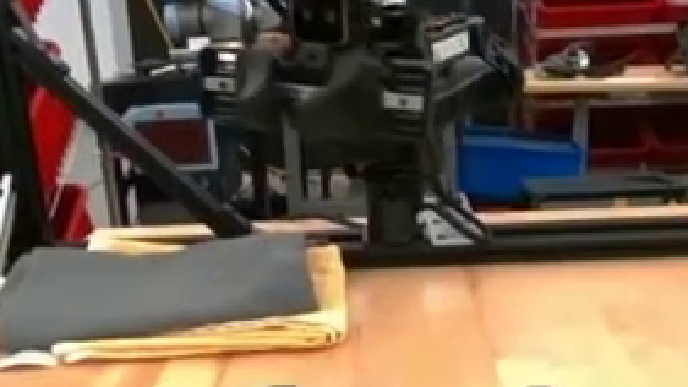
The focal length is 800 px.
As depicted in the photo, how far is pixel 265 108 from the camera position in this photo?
0.58 m

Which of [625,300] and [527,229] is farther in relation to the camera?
[527,229]

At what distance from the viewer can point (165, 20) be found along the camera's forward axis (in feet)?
9.58

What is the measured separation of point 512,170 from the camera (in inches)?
119.54

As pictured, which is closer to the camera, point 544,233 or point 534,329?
point 534,329

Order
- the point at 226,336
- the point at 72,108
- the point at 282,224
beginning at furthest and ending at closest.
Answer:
1. the point at 282,224
2. the point at 72,108
3. the point at 226,336

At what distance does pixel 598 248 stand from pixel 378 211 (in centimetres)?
21.2

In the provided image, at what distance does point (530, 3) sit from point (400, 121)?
11.085 ft

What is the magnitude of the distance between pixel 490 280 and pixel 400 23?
23.6cm

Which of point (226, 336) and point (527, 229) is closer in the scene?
point (226, 336)

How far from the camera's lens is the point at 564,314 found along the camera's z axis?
2.026ft

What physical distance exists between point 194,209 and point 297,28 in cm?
22.9

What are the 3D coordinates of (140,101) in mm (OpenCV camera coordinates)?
(-697, -309, 2738)

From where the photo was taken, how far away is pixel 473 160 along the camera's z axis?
3028 millimetres

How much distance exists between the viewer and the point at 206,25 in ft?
9.40

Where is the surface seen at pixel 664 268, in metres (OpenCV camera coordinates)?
(0.292, 0.069, 0.716)

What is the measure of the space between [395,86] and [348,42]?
51mm

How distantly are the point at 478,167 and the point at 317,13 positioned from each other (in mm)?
2496

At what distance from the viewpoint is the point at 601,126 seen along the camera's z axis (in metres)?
3.64

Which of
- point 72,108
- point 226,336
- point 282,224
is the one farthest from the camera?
point 282,224

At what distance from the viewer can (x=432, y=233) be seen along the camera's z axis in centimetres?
77.6

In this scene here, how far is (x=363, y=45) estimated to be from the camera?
0.60 m

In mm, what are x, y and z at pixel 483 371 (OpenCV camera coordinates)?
(95, 121, 527)
